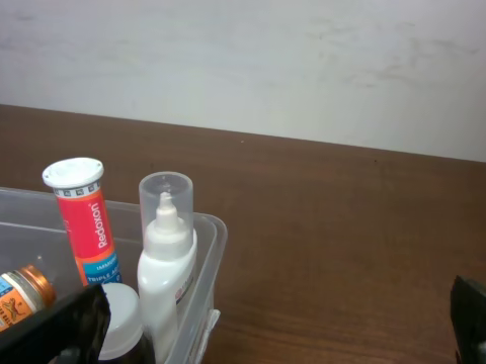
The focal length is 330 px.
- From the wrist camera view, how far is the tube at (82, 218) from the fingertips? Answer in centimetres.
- Around 16.2 centimetres to the tube at (82, 218).
